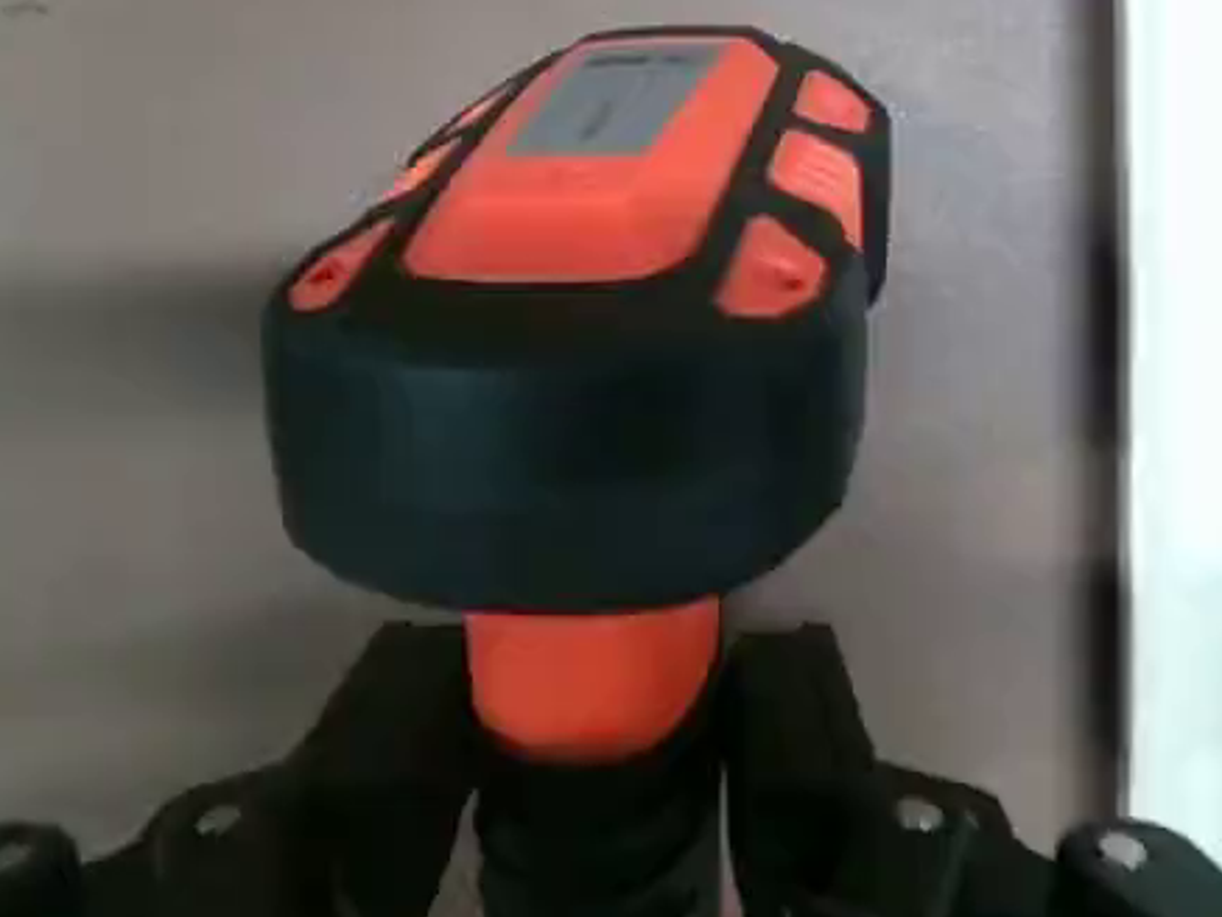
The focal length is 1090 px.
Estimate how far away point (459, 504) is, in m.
0.09
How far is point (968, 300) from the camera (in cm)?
19.3
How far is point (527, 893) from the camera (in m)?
0.12
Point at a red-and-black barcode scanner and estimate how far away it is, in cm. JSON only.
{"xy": [566, 373], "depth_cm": 8.2}
